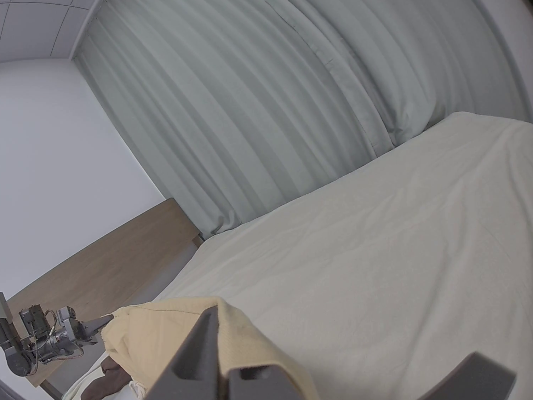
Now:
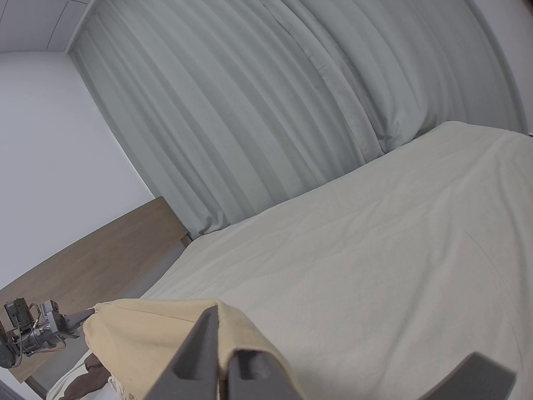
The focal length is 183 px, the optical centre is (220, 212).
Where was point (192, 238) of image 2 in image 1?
[204, 238]
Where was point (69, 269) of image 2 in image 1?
[83, 272]
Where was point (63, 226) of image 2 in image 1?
[75, 230]
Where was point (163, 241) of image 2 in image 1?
[175, 242]
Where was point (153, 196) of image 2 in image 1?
[163, 198]
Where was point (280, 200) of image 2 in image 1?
[291, 198]
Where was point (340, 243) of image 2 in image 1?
[357, 238]
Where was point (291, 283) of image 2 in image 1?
[309, 280]
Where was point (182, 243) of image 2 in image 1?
[194, 243]
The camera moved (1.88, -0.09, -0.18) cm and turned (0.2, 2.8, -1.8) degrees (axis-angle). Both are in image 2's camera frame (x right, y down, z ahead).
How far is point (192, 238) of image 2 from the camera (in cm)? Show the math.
Match in image 1: (204, 238)
Lens distortion: small
Corrected for the turn = (204, 238) rotated by (-0.2, -2.8, 1.8) degrees = (194, 238)
Shift in x = 194 - 192 = 2 px, too small to triangulate
Depth by eye ≈ 153.7 cm
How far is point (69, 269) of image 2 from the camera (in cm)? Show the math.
Match in image 1: (83, 272)
Lens distortion: too large to triangulate
Depth by eye ≈ 79.1 cm
